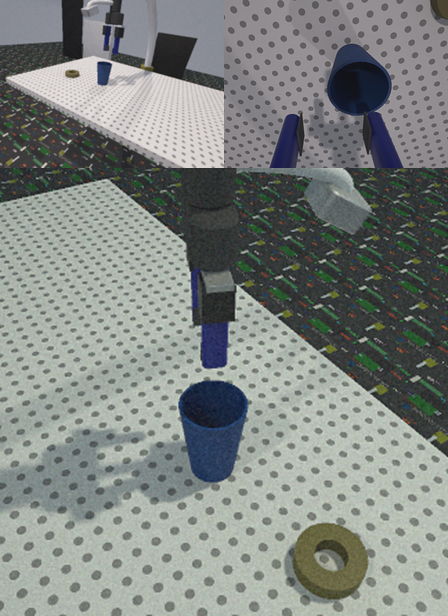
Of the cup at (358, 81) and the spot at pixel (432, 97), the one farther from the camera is the spot at pixel (432, 97).
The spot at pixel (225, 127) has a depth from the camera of 35 cm.
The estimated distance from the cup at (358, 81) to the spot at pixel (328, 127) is 13 cm.
